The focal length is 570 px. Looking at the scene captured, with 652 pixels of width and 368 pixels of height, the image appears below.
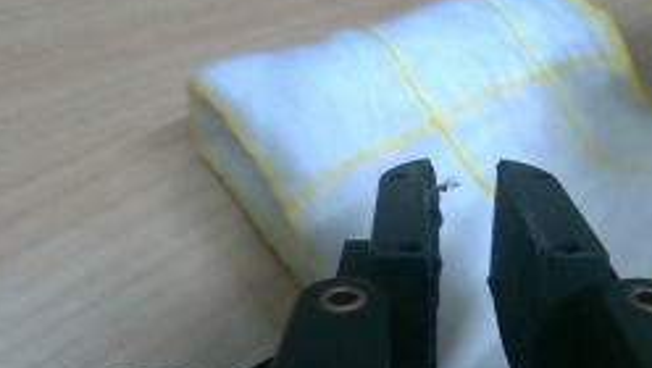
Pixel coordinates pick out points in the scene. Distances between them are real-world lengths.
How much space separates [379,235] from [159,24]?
0.413ft

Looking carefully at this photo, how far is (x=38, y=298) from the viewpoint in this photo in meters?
0.127

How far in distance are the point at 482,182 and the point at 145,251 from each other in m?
0.079

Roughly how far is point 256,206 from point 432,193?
56 millimetres

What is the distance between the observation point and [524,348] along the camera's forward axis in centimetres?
7.8

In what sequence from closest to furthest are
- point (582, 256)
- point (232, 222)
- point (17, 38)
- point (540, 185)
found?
point (582, 256)
point (540, 185)
point (232, 222)
point (17, 38)

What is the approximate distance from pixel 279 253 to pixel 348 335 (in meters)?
0.074

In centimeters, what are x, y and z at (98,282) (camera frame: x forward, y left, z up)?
(13.0, 4.8, -2.1)

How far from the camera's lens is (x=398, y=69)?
5.70 inches

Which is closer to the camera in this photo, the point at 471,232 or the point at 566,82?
the point at 471,232

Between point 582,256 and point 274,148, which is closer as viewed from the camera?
point 582,256

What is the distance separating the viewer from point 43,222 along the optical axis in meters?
0.137

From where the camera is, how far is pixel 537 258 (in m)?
0.074

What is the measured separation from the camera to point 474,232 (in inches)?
4.83

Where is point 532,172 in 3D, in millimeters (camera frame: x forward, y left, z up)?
(96, -36, 2)

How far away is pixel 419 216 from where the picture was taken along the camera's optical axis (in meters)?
0.086

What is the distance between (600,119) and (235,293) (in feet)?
0.385

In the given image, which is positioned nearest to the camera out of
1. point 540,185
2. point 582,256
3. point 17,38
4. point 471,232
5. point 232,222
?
point 582,256

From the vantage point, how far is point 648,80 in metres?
0.210

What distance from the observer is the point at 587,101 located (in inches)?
6.49

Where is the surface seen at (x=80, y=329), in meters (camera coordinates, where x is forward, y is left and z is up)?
(0.124, 0.049, -0.030)

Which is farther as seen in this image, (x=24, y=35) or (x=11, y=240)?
(x=24, y=35)

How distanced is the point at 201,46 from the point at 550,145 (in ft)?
0.350
